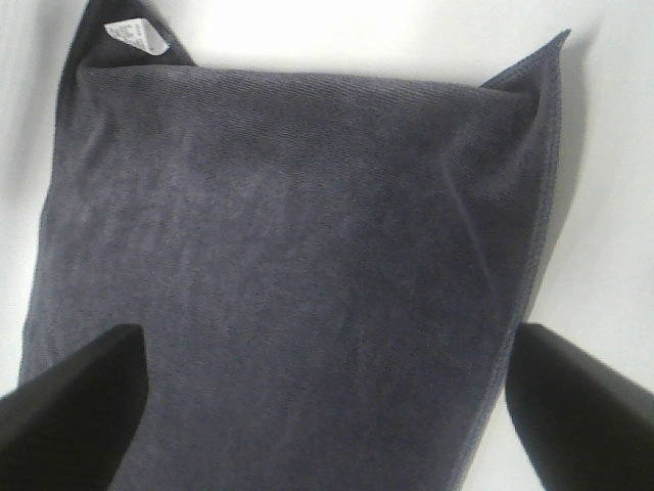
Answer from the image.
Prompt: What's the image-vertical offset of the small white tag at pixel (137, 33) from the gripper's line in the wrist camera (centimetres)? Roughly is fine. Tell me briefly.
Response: Estimate: 7 centimetres up.

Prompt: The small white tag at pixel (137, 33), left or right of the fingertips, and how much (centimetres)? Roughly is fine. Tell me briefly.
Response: About 11 centimetres to the left, I think.

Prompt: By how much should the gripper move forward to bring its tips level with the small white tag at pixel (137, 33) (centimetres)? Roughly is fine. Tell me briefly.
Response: I'd say 23 centimetres.

